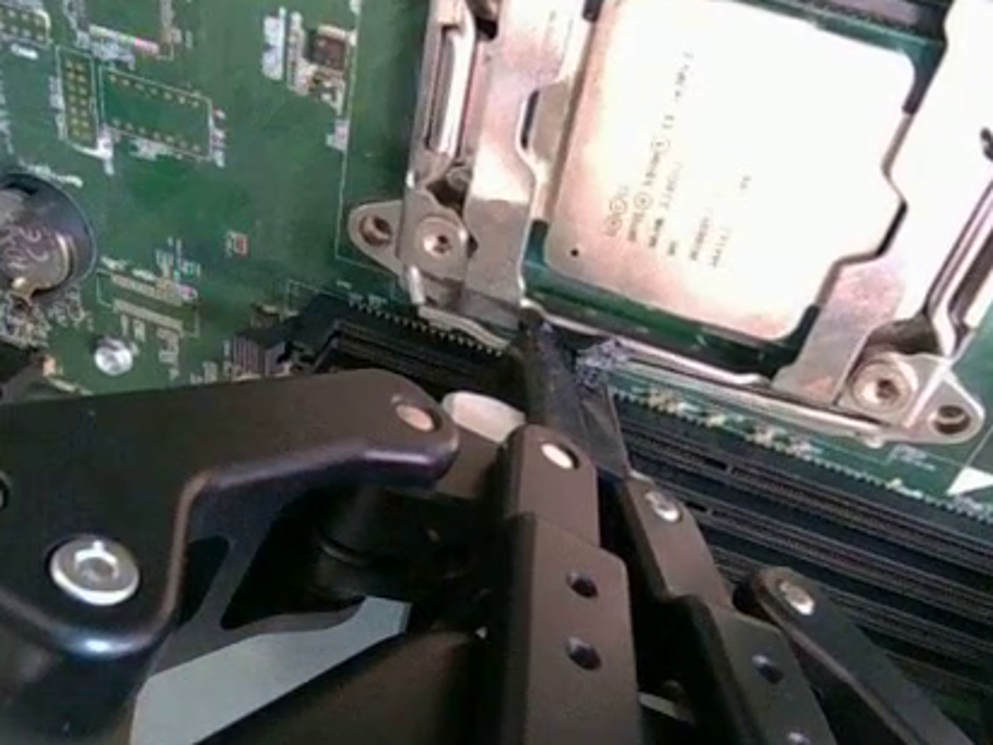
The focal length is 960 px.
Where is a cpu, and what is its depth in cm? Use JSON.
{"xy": [733, 162], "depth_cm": 12.4}
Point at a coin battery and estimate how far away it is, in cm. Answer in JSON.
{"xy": [25, 242], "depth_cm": 17.3}
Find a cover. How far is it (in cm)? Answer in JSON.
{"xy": [497, 88], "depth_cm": 12.8}
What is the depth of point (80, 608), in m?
0.067
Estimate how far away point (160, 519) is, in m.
0.078
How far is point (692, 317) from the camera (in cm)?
13.9
